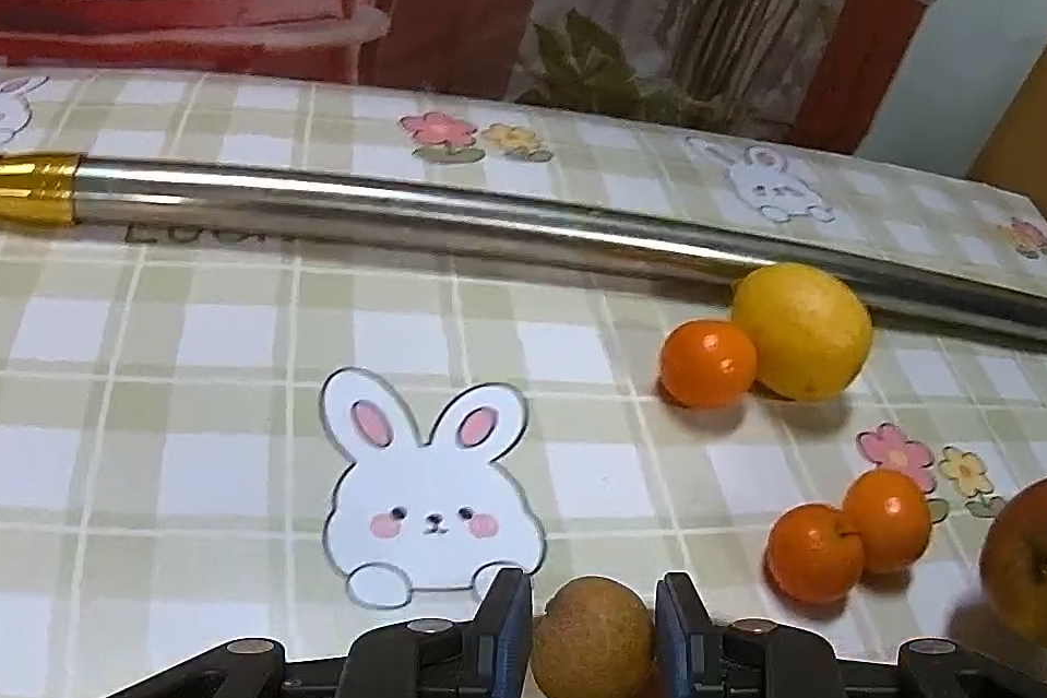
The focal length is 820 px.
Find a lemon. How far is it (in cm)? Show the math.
Location: (807, 324)
Endpoints: (778, 265), (834, 395)
Size in the image = √((834 − 778)² + (395 − 265)²) = 142 px
Physical size ≈ 6.1 cm
Distance from the camera = focal length × physical size ÷ size in the image = 820 × 6.1 ÷ 142 = 35.2 cm
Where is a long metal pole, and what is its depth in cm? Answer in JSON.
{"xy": [364, 211], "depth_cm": 33.8}
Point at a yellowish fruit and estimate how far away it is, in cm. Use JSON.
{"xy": [594, 630], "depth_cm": 14.5}
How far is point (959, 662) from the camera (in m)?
0.088
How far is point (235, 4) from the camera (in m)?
0.565
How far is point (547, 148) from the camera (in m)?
0.463
